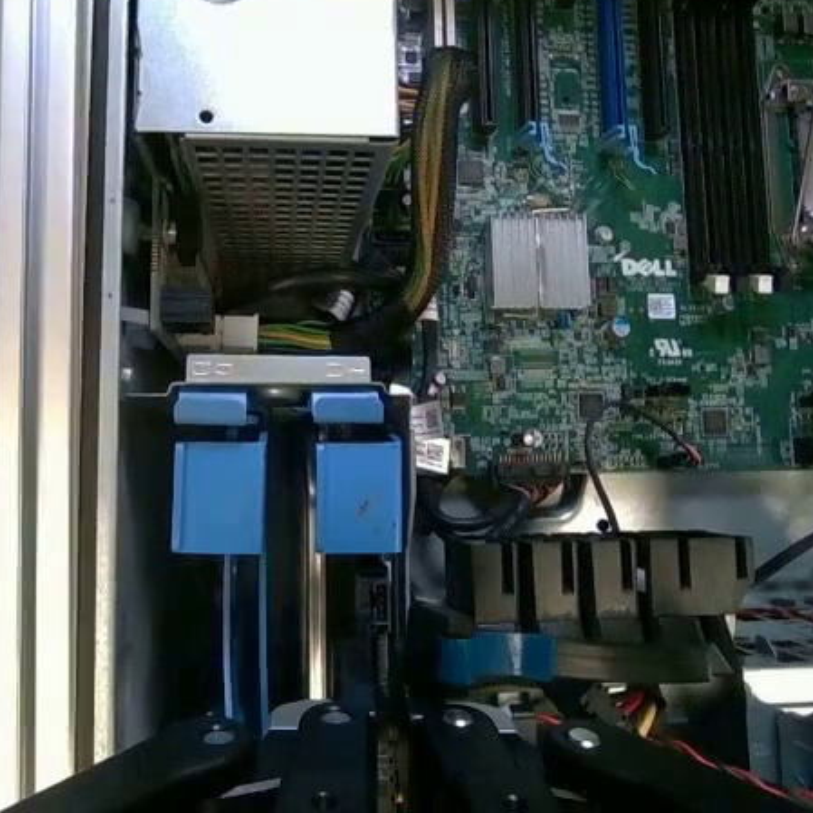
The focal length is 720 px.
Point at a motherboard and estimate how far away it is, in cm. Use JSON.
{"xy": [678, 252], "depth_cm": 32.3}
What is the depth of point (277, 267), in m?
0.277
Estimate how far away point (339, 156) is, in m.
0.177
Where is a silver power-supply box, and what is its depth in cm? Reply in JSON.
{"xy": [267, 75], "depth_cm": 16.7}
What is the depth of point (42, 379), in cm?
32.3
